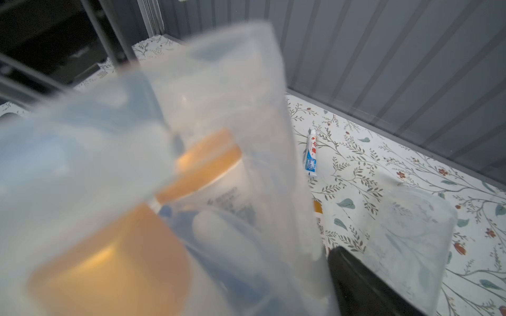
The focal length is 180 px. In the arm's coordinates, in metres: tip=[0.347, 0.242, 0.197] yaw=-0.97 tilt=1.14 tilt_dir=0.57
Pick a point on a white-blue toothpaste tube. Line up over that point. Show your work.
White-blue toothpaste tube: pixel (311, 155)
Going straight down, the gripper lands at: (236, 286)
Offset right in the picture: about 0.144 m
Offset up in the picture: about 0.205 m
Picture right, in the arm's axes = (cos(yaw), sin(yaw)) = (cos(-0.97), sin(-0.97)) = (0.565, -0.825)
Picture up, in the arm's axes = (-sin(yaw), cos(yaw)) = (0.825, 0.565)
Move = offset right * picture right + offset up * picture up = 0.144 * (0.565, -0.825) + 0.205 * (0.825, 0.565) = (0.250, -0.003) m
Target = tip + move = (0.347, 0.242) + (0.250, -0.003) = (0.597, 0.239) m
Length of the move = sqrt(0.250^2 + (-0.003)^2) = 0.250 m
Lined up already (within 0.02 m)? 0.250 >= 0.02, so no
